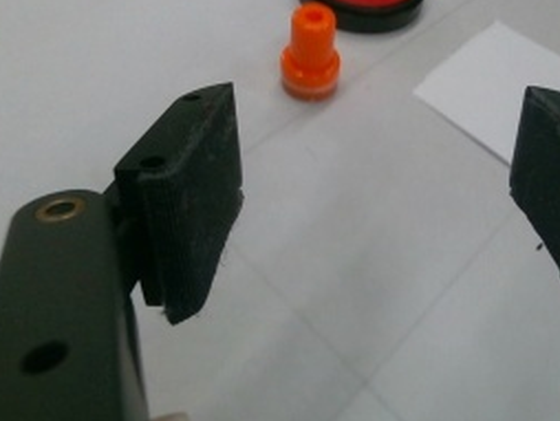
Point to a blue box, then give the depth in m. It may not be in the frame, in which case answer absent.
absent

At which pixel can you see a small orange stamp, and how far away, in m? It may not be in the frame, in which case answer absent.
(x=309, y=54), 0.192 meters

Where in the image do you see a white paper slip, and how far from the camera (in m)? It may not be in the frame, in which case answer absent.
(x=499, y=76), 0.231 meters

